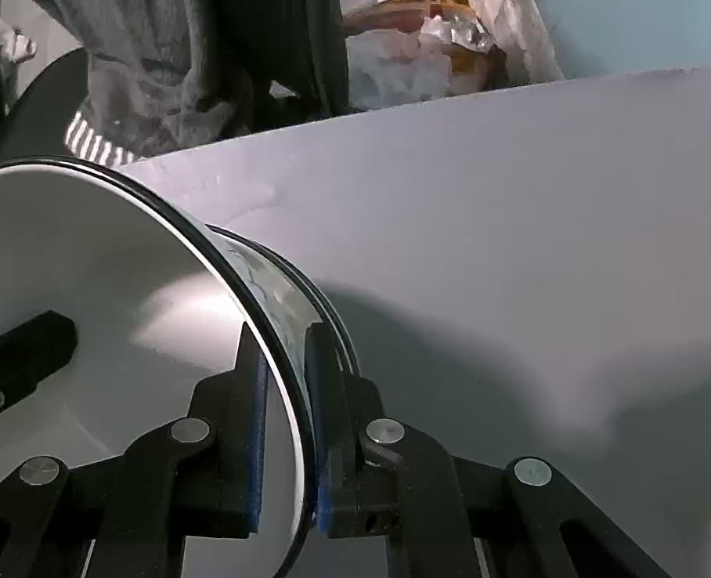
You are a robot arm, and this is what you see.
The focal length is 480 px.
- Check whether the distance from the camera to the spot at (574, 391) is below 40 centimeters. Answer yes or no.
- yes
- Check whether the distance from the camera to the spot at (203, 24) is below 20 centimeters. Answer yes or no.
- no
- Check whether the distance from the camera to the grey table at (535, 259) is below 31 centimeters. Answer yes or no.
- yes
- Check whether the distance from the camera to the spot at (597, 200) is below 30 centimeters. Answer yes or no.
- yes
- Check whether the distance from the camera to the spot at (496, 161) is below 30 centimeters. Answer yes or no.
- yes
